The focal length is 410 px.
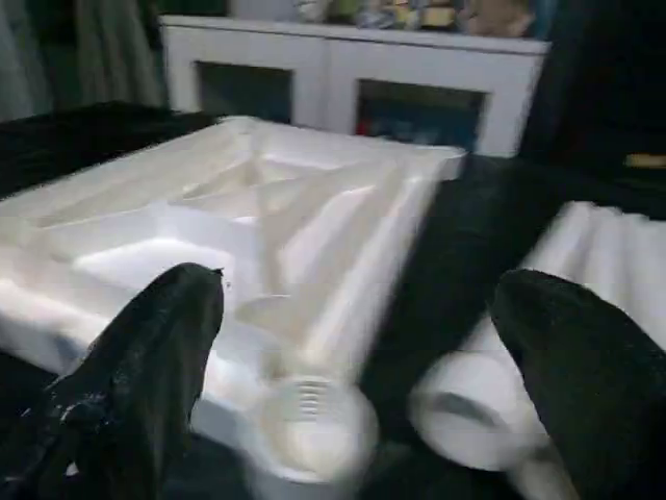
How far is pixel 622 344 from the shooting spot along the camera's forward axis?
65mm

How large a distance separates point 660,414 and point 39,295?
1.097ft

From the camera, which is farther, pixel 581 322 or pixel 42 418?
pixel 581 322

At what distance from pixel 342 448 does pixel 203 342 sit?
0.511ft

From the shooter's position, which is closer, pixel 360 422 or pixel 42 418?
pixel 42 418

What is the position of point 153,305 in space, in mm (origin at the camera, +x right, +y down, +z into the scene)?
(-32, 9, 72)

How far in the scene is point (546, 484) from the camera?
22.4cm

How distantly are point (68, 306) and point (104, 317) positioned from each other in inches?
1.19

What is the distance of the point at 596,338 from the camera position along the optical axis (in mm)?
68

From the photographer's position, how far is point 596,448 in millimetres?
70

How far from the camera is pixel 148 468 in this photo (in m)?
0.063

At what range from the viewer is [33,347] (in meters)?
0.274

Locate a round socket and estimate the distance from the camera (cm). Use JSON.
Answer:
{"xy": [311, 426], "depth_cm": 22.0}

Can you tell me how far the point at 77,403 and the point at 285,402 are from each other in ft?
0.595

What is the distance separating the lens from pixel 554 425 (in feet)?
0.260

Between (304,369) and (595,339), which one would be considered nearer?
(595,339)

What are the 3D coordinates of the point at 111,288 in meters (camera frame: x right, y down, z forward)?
(-0.152, 0.023, 0.277)

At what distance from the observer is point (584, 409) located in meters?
0.072
